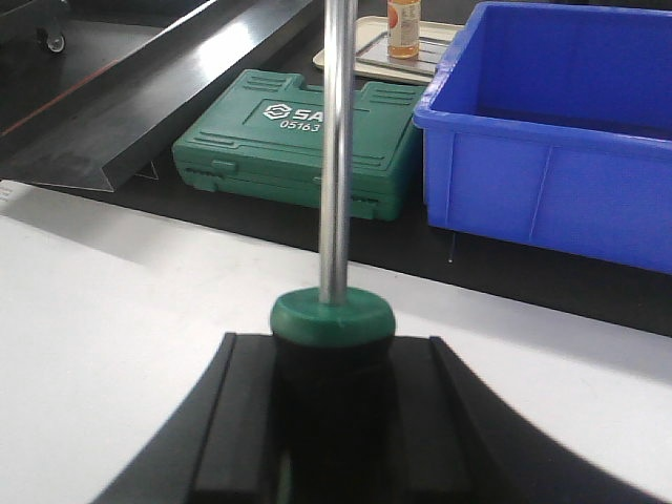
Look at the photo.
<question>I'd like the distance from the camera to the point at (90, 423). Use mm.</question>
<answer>560 millimetres</answer>
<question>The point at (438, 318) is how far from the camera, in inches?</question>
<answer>25 inches</answer>
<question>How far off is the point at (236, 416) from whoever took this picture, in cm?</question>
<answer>9 centimetres</answer>
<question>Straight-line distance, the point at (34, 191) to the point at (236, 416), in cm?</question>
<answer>95 centimetres</answer>
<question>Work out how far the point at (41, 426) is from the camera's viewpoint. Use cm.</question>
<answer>56 centimetres</answer>
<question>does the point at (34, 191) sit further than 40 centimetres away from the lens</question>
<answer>yes</answer>
